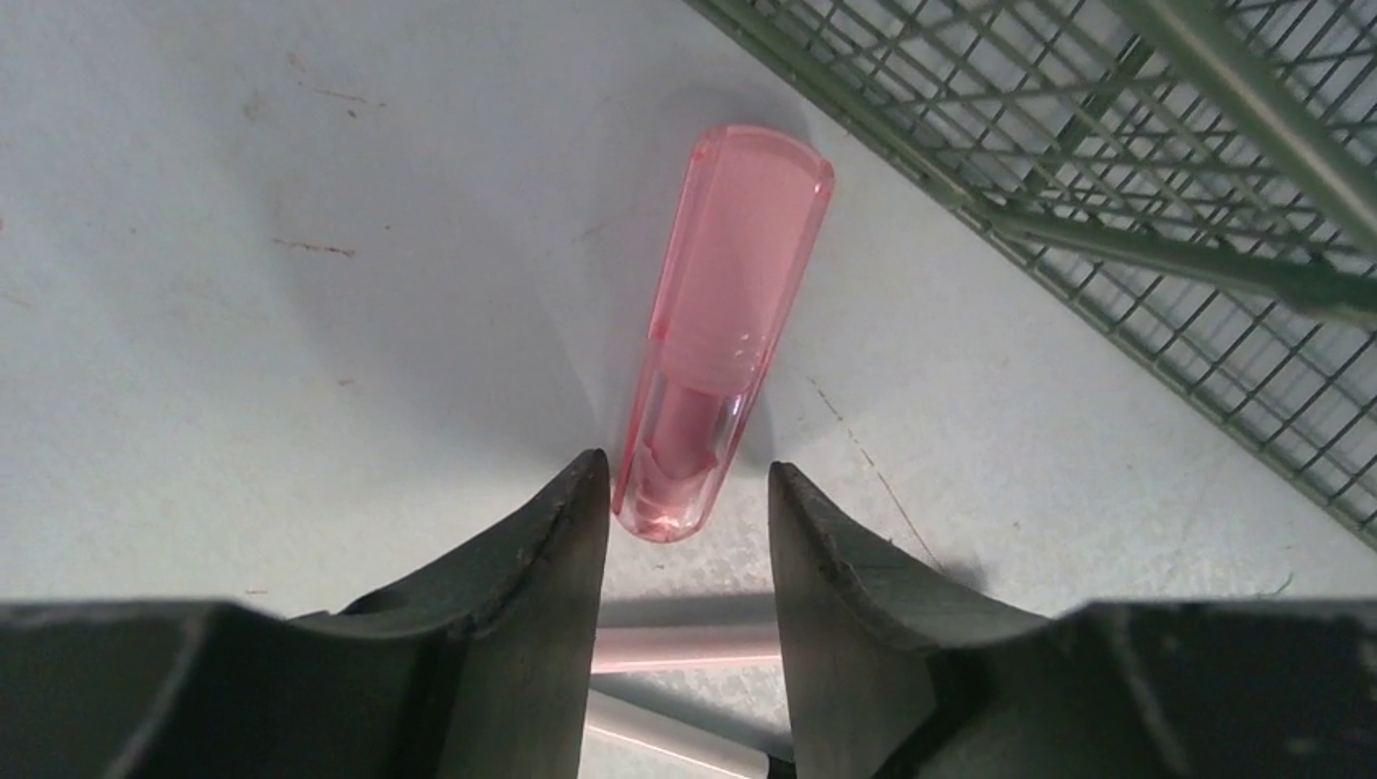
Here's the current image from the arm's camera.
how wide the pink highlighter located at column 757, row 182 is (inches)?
0.9 inches.
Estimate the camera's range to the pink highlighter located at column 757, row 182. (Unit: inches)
4.8 inches.
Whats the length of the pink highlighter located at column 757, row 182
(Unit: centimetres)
8.5 centimetres.
